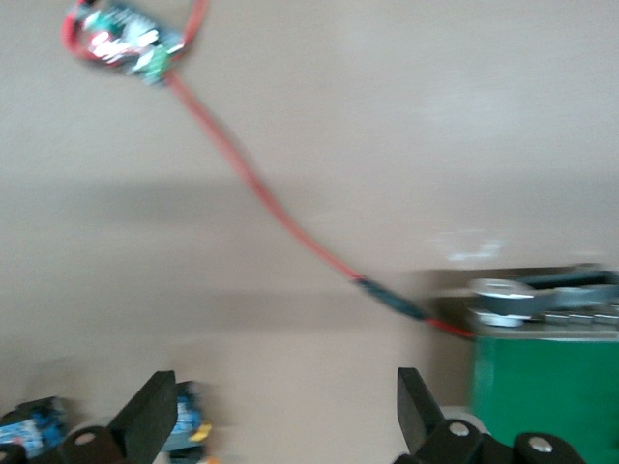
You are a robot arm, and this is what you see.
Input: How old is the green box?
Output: Can't tell from the photo
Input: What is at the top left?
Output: A small circuit board with red wire
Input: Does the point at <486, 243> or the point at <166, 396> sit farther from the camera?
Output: the point at <486, 243>
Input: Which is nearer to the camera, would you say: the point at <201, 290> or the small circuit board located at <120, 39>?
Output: the small circuit board located at <120, 39>
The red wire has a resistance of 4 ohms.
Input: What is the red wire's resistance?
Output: The red wire's resistance is 4 ohms.
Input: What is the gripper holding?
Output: Nothing
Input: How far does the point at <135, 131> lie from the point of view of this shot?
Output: 10.1 inches
